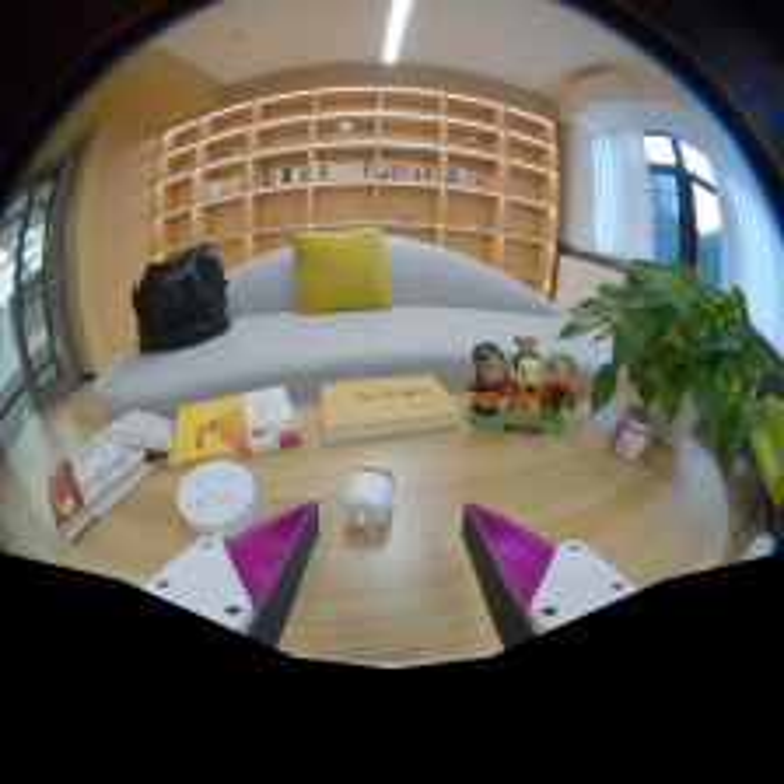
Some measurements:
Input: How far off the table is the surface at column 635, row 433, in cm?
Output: 5.1 centimetres.
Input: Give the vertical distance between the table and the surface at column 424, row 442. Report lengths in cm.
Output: 0.0 centimetres.
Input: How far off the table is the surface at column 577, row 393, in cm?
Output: 6.9 centimetres.
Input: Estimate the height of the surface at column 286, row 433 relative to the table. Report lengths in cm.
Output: 1.8 centimetres.
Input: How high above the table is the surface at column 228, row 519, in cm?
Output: 3.0 centimetres.
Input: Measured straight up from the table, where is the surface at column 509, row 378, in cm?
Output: 7.2 centimetres.
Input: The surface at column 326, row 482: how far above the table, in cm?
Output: 0.0 centimetres.
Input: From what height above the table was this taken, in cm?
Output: 27.4 centimetres.
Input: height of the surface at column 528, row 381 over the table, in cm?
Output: 7.5 centimetres.
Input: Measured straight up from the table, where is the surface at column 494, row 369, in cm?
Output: 9.0 centimetres.
